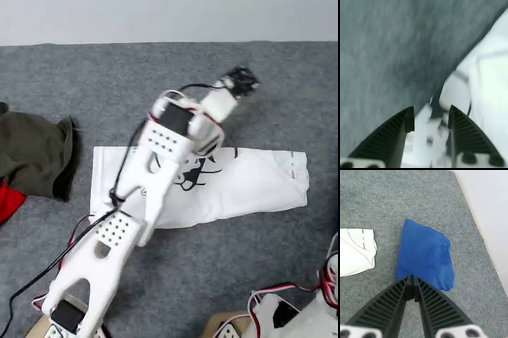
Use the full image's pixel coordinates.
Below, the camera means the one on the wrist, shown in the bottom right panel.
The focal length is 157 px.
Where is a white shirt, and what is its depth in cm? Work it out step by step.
Position in the image: (341, 252)
Opposite edges: (343, 228), (343, 276)
Apparent span = 276 - 228 = 48 px
Real span ≈ 10.7 cm
Distance from the camera = focal length × real span / apparent span = 157 × 10.7 / 48 = 35.0 cm
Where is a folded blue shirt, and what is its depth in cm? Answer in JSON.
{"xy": [425, 254], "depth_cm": 40.0}
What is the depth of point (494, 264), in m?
0.52
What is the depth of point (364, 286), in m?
0.33
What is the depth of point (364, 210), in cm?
39.5
